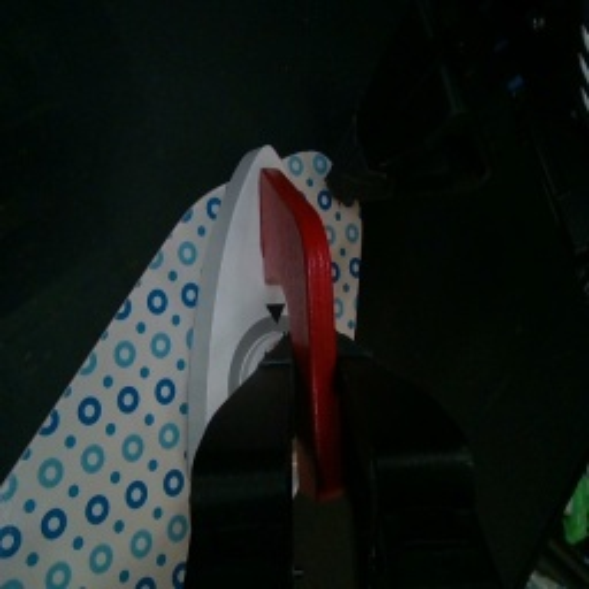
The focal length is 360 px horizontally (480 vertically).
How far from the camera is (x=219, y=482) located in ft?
0.230

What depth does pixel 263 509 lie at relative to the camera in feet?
0.229

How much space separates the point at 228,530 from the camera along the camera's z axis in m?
0.069

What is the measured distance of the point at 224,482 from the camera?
0.070 m

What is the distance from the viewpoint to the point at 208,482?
7.0 cm

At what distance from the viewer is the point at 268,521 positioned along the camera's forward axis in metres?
0.070

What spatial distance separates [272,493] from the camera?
7.0cm
